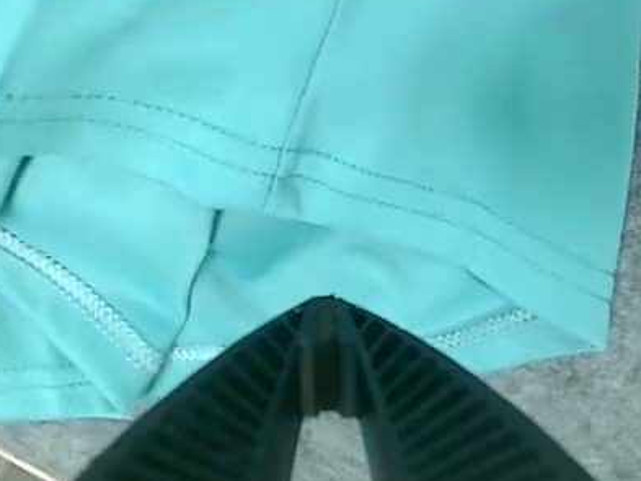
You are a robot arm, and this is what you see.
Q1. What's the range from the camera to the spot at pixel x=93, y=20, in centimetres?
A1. 13.9 cm

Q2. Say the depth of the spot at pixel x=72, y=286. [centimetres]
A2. 20.3 cm

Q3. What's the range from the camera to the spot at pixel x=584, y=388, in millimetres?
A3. 204 mm

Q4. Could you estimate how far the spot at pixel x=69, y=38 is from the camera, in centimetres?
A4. 14.0 cm

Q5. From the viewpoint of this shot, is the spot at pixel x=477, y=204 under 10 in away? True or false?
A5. true

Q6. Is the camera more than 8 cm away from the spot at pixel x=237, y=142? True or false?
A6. true

